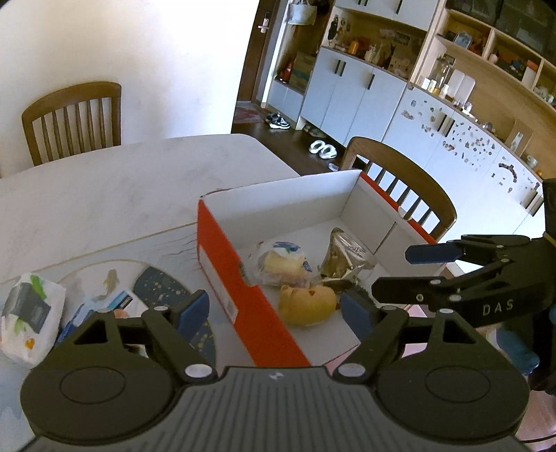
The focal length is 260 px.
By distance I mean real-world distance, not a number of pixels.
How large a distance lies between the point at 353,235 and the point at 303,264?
0.590ft

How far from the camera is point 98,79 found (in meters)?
0.77

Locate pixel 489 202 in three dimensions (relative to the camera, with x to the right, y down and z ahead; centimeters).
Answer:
(141.2, -16.5, 130.4)

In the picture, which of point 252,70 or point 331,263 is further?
point 252,70

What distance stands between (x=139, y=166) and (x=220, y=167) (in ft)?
0.56

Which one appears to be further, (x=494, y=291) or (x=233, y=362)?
(x=233, y=362)

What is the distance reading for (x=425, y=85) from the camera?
153.9 cm

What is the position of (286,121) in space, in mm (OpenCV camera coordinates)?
(90, -1152, 2710)

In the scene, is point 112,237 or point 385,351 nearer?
point 385,351

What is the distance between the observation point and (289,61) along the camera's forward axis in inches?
101.26

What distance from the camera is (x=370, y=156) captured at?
0.83 m

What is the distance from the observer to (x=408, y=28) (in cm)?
142.6

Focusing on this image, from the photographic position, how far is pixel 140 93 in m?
0.94

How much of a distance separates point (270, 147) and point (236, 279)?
220.8 centimetres

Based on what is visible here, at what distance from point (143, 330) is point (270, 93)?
10.681ft

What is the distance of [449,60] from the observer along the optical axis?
4.691 ft

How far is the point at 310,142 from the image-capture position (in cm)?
258.2
